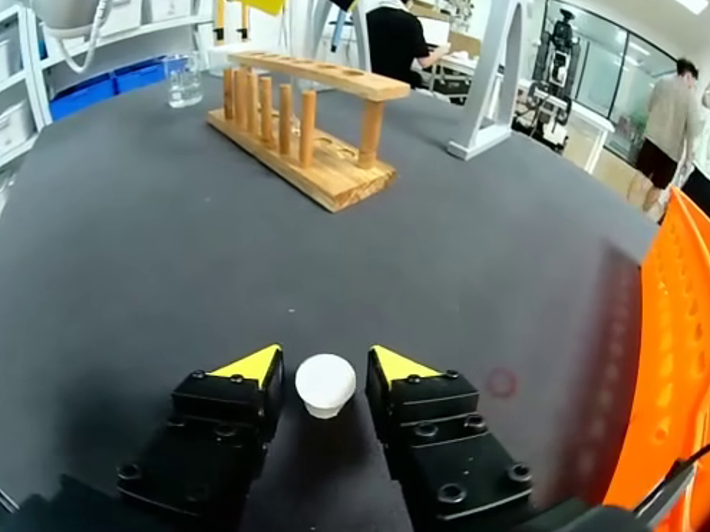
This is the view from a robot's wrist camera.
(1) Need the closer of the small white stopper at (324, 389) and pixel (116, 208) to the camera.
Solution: the small white stopper at (324, 389)
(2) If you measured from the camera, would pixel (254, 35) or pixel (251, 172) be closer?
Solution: pixel (251, 172)
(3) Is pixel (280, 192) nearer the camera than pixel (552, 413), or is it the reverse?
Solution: pixel (552, 413)
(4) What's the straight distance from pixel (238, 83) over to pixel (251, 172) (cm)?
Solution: 10.3 centimetres
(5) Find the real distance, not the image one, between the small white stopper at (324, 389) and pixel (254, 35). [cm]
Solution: 273.2 centimetres
